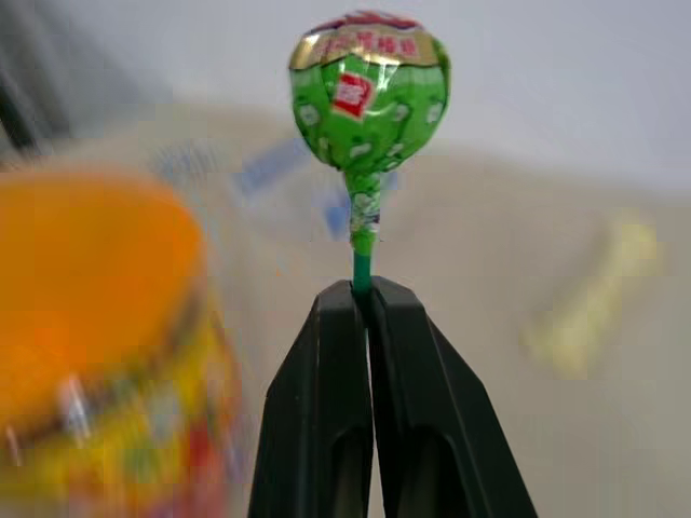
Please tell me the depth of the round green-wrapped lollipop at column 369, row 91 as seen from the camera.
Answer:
It's 8.5 cm away.
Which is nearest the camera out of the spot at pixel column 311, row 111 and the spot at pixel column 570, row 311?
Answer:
The closer one is the spot at pixel column 311, row 111.
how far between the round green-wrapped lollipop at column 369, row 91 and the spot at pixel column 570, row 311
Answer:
Close to 29.9 cm.
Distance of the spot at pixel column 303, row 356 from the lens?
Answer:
Depth: 6.8 cm.
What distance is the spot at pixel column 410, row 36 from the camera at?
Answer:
About 9.1 cm from the camera.
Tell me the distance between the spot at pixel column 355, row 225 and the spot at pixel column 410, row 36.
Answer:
I'd say 4.2 cm.
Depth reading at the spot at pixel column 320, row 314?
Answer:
Close to 7.7 cm.
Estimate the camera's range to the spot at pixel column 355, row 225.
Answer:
Somewhere near 9.6 cm.
